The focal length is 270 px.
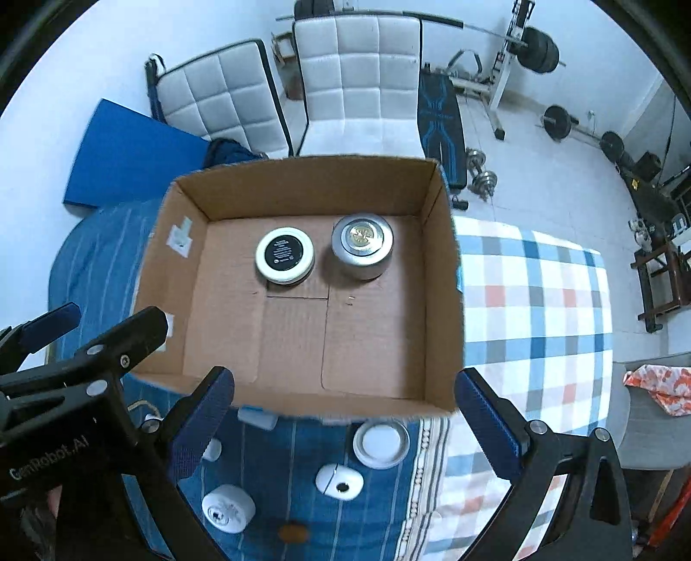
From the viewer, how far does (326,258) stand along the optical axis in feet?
1.10

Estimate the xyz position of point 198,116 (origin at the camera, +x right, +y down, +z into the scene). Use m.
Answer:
(-0.463, -0.560, 0.618)

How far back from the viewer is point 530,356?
283mm

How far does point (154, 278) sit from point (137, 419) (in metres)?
0.24

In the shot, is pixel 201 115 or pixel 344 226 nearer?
pixel 344 226

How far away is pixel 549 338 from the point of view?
285 millimetres

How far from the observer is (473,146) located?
124.9 cm

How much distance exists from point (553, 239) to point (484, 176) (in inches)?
36.97

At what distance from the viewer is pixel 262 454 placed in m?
0.28

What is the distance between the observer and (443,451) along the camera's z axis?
26.3 centimetres

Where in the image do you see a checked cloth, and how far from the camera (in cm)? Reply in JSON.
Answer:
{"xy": [540, 311], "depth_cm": 29.7}

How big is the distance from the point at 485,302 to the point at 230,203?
1.199 feet

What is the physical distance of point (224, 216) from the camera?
0.36 meters

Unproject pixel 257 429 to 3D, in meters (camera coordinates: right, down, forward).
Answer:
(-0.106, 0.170, 0.287)

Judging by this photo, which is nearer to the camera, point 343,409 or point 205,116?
point 343,409

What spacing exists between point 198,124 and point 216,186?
2.030 ft

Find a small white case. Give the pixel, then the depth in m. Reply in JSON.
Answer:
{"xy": [339, 482], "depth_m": 0.250}

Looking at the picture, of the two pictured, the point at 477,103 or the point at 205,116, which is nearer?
the point at 205,116

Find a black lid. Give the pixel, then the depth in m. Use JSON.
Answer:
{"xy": [284, 255], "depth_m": 0.314}

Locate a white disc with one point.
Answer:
[228, 509]

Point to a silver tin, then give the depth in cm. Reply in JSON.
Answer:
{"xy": [362, 244], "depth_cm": 28.0}

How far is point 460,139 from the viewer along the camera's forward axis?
108.6 cm

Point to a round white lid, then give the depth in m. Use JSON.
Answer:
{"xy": [381, 442], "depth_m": 0.259}
